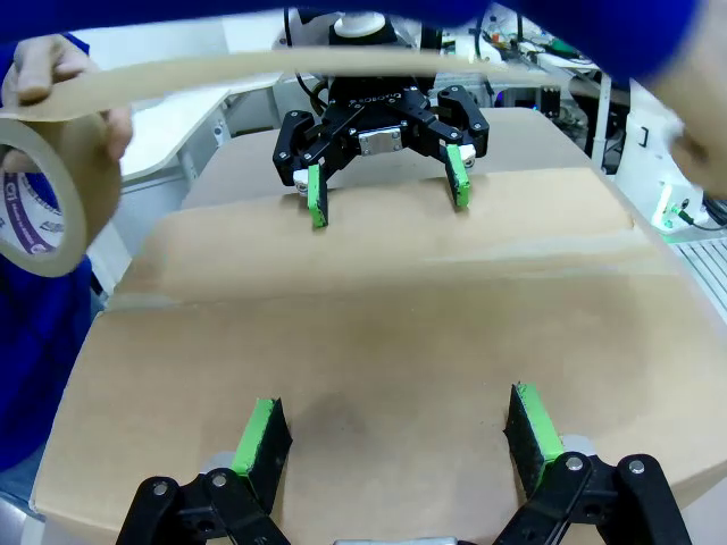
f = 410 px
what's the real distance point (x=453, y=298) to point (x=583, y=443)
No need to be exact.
Approximately 4 inches
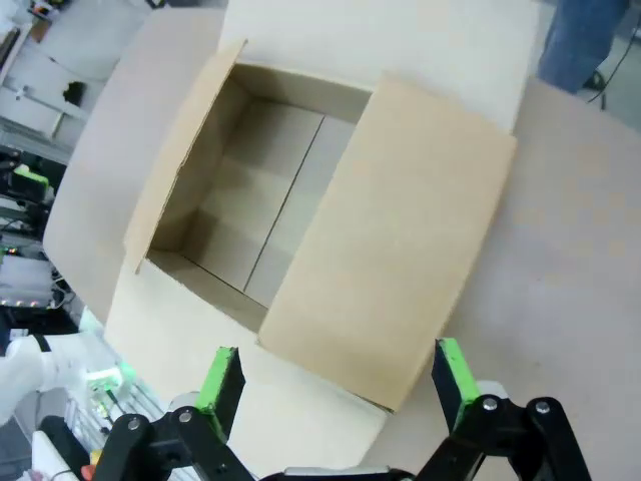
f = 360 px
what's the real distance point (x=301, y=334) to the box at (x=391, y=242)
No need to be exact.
Approximately 4 inches
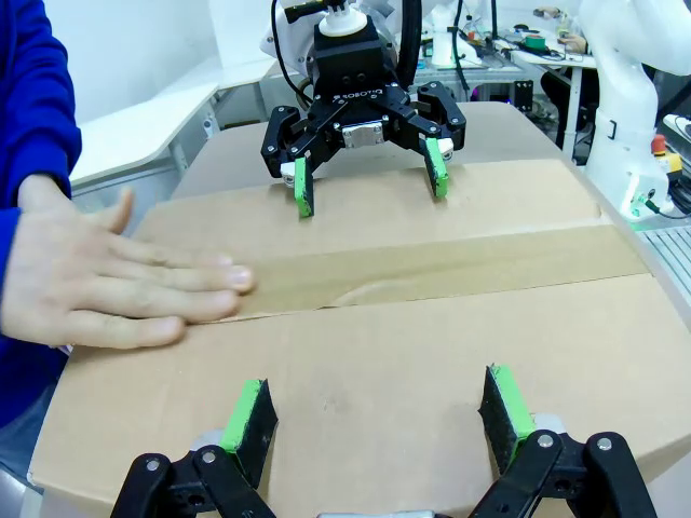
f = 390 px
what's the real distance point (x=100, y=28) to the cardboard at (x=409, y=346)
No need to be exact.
Approximately 80 inches
